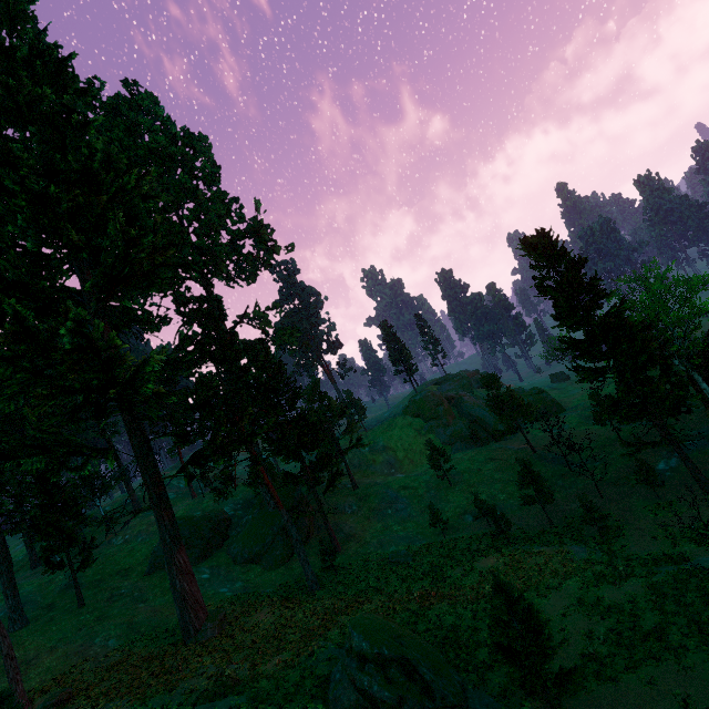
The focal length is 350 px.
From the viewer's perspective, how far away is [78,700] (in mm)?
21641

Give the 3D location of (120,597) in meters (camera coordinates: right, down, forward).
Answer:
(-22.29, 23.13, 33.72)

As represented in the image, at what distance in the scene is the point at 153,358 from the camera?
70.9 ft

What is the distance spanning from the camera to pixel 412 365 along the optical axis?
226 ft

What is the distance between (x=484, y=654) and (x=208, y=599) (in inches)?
964

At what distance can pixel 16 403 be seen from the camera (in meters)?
45.6

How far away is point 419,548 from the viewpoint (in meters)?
33.6

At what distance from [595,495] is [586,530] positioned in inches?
227

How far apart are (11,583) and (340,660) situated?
109 feet

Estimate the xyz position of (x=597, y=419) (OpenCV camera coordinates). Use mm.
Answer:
(28552, 7610, 41625)

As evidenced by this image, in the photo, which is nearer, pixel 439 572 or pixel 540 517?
pixel 439 572

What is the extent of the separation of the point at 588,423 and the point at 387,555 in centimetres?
3483

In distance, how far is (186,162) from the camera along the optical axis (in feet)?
139

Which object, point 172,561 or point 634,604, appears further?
point 172,561

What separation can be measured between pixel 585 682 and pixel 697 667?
458cm

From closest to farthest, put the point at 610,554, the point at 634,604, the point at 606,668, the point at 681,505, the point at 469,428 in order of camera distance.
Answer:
the point at 606,668
the point at 634,604
the point at 610,554
the point at 681,505
the point at 469,428

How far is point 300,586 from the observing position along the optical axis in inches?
1261

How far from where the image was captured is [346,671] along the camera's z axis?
16.6 metres

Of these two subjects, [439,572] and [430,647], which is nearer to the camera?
[430,647]

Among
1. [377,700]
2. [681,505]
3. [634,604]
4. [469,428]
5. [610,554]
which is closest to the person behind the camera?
[377,700]

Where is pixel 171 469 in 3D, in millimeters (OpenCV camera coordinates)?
(-40276, 25188, 77875)

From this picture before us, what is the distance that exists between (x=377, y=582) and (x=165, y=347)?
32.5 metres

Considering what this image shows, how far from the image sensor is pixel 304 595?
97.3ft
